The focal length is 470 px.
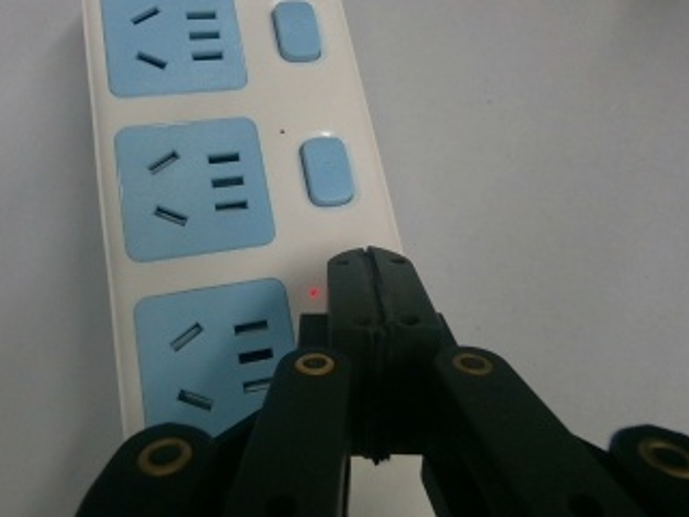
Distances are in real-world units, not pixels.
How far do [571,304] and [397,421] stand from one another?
0.107 m

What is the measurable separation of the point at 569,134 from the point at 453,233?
6.5 centimetres

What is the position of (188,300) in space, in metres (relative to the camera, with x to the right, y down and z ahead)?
(-0.036, 0.010, 0.106)

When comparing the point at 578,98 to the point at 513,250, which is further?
the point at 578,98

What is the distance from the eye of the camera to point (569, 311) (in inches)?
6.31

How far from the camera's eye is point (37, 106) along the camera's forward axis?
138 millimetres

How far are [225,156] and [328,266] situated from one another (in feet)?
0.126

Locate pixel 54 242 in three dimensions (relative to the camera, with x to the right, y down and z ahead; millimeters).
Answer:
(-83, -5, 130)

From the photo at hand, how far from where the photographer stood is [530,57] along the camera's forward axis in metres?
0.184

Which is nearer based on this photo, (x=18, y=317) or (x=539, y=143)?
(x=18, y=317)

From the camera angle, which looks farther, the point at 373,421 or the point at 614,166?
the point at 614,166

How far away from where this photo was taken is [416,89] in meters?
0.169

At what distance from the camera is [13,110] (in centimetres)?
13.7

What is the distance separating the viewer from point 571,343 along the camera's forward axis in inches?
6.21

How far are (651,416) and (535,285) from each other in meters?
0.057

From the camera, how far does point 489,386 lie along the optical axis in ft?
0.219

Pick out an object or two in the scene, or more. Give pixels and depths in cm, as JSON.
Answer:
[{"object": "white power strip", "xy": [113, 110], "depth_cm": 11.4}, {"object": "small red light", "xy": [313, 291], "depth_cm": 11.3}]

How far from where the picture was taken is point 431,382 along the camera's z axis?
73mm
